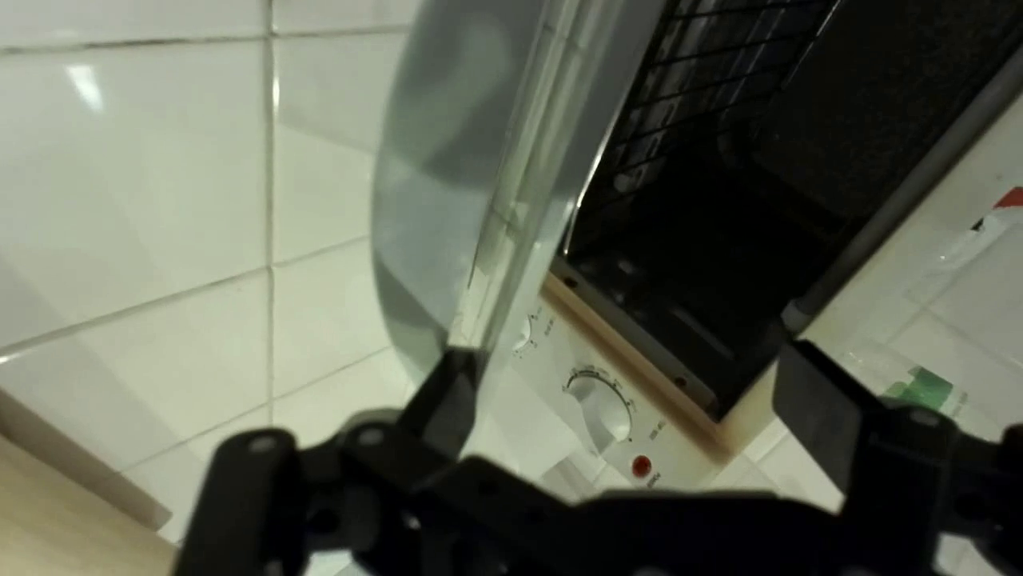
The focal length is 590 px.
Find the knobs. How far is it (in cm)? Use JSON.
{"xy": [603, 412], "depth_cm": 29.6}
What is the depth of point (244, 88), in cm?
21.0
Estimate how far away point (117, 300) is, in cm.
23.4
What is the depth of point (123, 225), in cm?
21.5
